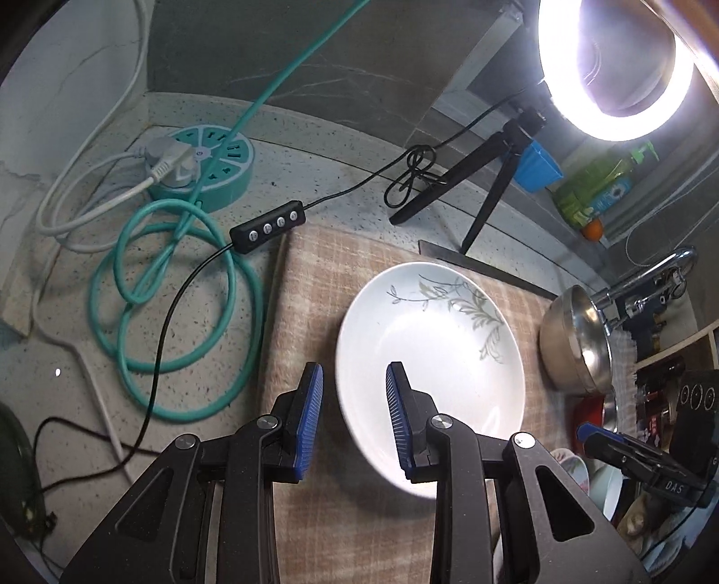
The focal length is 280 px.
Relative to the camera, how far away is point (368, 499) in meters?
0.147

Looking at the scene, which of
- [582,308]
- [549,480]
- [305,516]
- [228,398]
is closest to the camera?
[549,480]

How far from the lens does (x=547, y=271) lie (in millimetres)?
450

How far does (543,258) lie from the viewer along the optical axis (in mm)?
467

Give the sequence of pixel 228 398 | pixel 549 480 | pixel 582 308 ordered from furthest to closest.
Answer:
pixel 582 308
pixel 228 398
pixel 549 480

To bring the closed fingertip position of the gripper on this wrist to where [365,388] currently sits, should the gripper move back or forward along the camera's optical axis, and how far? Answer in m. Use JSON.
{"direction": "forward", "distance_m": 0.043}

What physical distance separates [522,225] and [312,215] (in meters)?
0.363

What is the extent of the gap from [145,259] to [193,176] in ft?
0.264

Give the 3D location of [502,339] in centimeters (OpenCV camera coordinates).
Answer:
(13.5, 3.8, 22.5)

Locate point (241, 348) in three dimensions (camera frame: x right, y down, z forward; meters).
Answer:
(-0.082, 0.037, 0.186)

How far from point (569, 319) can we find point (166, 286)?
1.225 ft

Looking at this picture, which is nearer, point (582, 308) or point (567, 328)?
point (567, 328)

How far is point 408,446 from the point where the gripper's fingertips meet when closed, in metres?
0.061

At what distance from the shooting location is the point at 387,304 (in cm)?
20.1

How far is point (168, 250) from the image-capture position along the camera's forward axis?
17.2 centimetres

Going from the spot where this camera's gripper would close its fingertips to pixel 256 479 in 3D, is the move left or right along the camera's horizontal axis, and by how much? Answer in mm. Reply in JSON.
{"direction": "left", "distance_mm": 24}

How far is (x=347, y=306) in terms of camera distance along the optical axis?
0.655 feet

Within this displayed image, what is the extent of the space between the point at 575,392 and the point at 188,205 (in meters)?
0.410

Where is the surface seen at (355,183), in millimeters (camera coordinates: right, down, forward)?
(1, -138, 313)

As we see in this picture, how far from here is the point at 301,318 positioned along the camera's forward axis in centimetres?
17.7

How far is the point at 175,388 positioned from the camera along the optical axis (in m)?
0.155

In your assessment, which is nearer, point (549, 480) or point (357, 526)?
point (549, 480)

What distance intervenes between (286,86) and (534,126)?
26.1 centimetres

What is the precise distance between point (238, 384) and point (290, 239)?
11.3 centimetres

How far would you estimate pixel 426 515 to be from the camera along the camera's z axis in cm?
15.4

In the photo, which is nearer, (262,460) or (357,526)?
(262,460)

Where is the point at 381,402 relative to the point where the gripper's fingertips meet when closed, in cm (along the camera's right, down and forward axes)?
(1.8, 3.5, 4.6)
